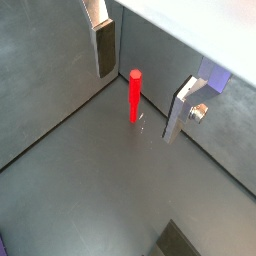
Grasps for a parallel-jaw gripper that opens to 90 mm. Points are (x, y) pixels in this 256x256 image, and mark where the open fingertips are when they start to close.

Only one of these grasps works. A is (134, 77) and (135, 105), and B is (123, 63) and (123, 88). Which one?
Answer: A

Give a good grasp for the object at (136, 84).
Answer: [[123, 89], [145, 91]]

